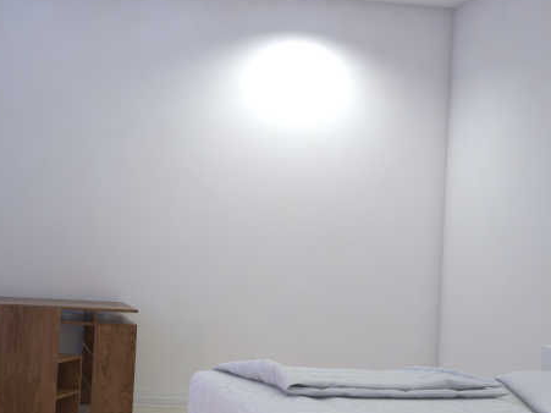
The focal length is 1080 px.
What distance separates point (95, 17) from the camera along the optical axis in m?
6.30

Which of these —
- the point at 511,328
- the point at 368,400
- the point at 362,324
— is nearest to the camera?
the point at 368,400

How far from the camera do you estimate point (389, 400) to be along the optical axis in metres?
3.09

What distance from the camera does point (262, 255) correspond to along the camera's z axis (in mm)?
6501

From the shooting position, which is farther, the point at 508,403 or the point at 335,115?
the point at 335,115

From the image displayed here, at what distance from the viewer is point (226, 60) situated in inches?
255

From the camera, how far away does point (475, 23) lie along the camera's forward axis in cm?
651

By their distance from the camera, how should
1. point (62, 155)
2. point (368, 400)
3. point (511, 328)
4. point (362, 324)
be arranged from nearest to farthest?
point (368, 400), point (511, 328), point (62, 155), point (362, 324)

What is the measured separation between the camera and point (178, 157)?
639cm

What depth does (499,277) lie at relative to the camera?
6.02 metres

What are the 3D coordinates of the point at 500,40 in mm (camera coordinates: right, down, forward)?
(1238, -919, 6186)

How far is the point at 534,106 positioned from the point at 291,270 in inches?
67.6

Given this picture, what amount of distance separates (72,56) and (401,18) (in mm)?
2031

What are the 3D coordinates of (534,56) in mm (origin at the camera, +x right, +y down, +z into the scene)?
(1330, -774, 5783)

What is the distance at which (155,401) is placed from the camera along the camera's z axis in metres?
6.30

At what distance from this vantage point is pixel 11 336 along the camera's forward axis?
5154 mm

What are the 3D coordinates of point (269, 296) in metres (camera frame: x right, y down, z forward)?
(-0.04, 0.54, 6.50)

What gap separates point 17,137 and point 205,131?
1112 millimetres

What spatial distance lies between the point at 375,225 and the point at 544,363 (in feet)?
7.15

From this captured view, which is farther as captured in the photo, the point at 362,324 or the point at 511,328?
the point at 362,324

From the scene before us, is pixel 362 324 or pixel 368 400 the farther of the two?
pixel 362 324

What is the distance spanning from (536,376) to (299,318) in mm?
3035

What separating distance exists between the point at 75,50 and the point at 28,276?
1.35m
